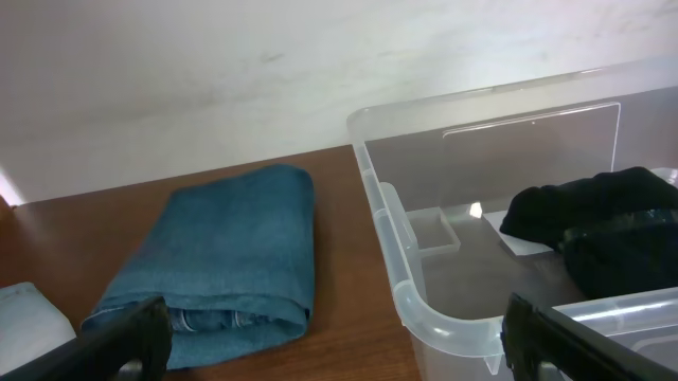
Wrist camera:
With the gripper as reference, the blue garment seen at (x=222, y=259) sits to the left.
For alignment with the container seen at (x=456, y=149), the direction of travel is right.
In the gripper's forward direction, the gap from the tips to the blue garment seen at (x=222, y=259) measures nineteen centimetres.
